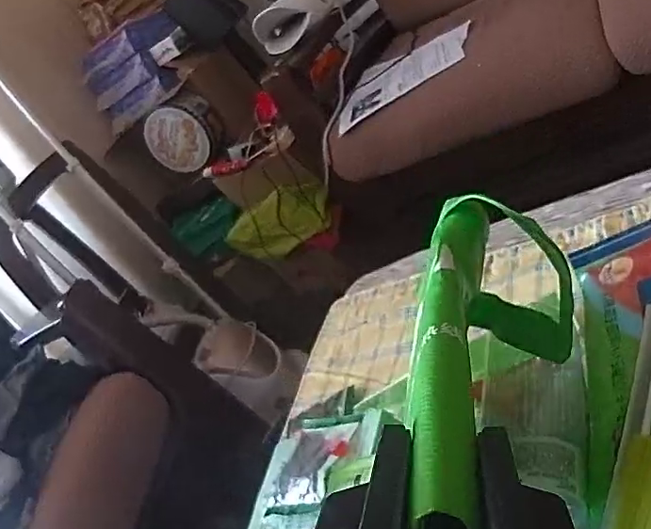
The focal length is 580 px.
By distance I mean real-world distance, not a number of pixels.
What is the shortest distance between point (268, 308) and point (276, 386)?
37.0 cm

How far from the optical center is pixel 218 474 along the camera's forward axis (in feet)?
3.368

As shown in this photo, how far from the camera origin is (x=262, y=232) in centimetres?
146.2

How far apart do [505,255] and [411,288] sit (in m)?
0.109

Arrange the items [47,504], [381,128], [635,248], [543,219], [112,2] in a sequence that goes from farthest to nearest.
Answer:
[112,2] > [381,128] > [47,504] > [543,219] > [635,248]

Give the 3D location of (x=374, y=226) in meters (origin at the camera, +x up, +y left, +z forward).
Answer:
(0.087, -0.111, 1.326)

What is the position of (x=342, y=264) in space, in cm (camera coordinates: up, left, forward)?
(0.1, -4.3, 147.9)

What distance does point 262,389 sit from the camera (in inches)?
50.31

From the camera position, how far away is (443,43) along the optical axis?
113.2cm

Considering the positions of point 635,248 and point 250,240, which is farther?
point 250,240

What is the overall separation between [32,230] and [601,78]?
144.6cm

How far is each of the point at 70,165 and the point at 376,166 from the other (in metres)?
0.689

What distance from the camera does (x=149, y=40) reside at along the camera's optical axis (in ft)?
5.683

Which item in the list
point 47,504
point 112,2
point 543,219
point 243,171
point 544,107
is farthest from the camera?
point 112,2

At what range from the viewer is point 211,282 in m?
1.480

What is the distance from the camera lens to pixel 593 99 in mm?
899

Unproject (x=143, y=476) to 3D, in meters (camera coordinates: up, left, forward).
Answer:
(-0.346, 0.317, 0.900)

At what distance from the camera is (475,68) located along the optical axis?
982mm

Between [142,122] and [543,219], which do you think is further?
[142,122]

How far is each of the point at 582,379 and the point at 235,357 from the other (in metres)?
1.057

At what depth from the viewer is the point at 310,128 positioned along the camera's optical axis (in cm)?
123.4

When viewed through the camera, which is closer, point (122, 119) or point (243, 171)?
point (243, 171)

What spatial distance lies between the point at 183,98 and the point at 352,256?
0.755 metres
